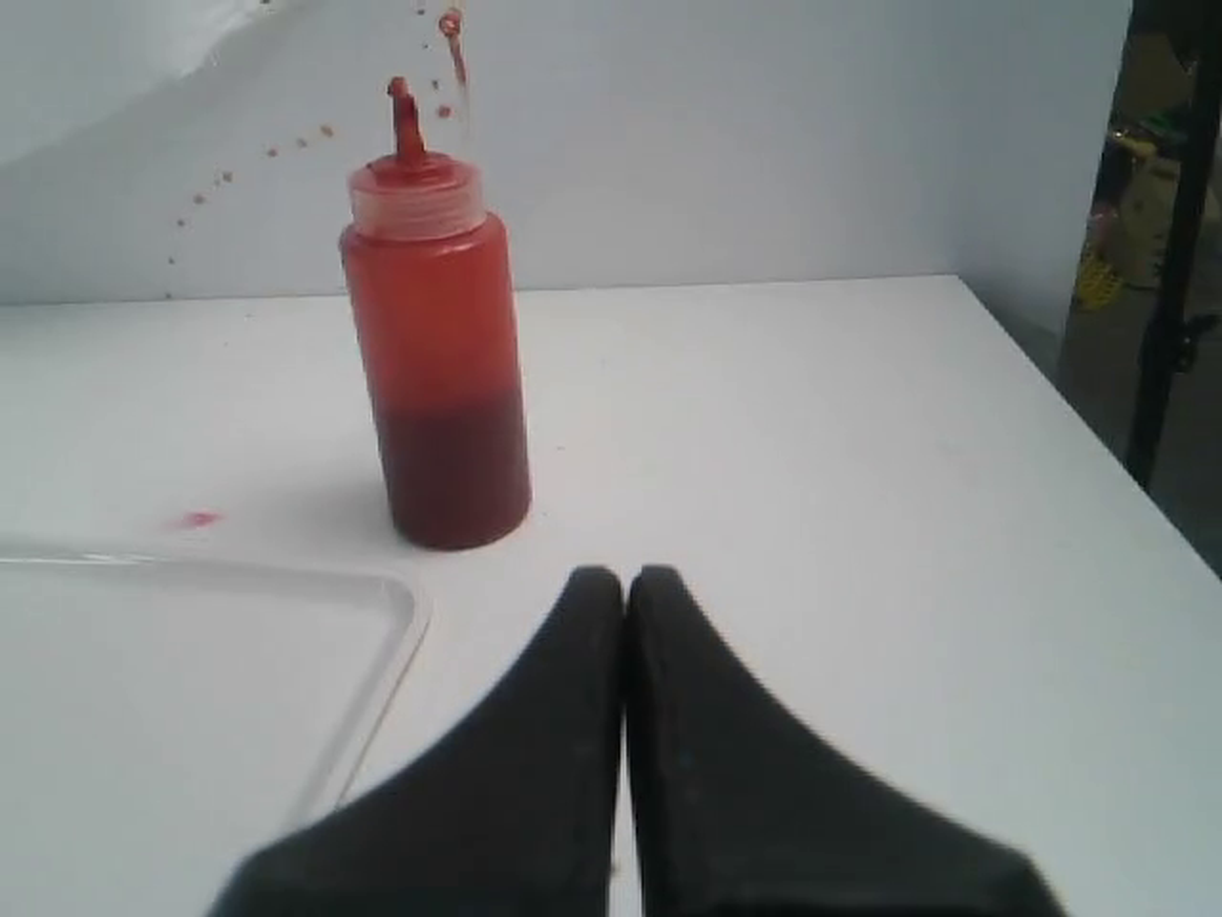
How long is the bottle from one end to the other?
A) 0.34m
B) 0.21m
B
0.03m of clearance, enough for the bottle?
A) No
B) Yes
A
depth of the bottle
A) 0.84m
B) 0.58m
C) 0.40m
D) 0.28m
C
